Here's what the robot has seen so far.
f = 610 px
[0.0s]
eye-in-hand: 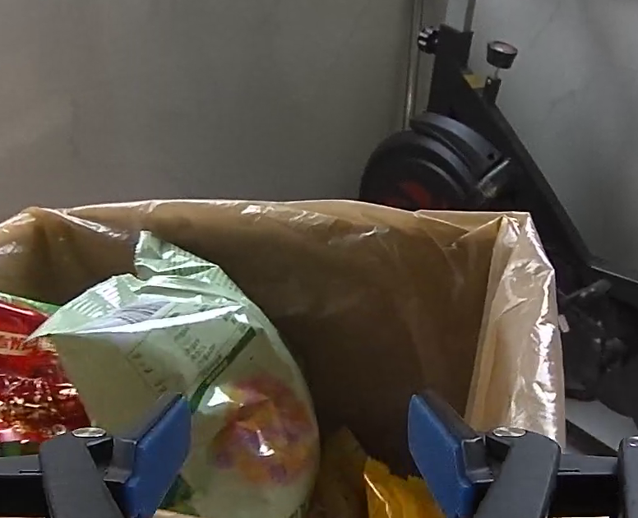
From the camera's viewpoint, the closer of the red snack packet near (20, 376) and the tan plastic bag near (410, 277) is the red snack packet.
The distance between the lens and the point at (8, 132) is 107.5 centimetres.
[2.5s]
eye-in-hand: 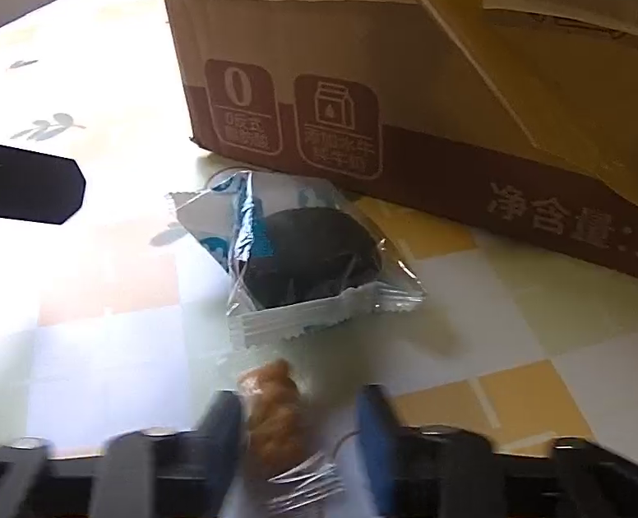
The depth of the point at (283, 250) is 19.8 centimetres.
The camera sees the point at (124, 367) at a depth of 19.9 centimetres.
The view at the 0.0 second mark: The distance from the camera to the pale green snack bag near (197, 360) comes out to 24.3 centimetres.
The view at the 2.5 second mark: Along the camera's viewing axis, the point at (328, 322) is 19.8 centimetres out.
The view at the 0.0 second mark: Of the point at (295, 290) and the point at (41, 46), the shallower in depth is the point at (295, 290).
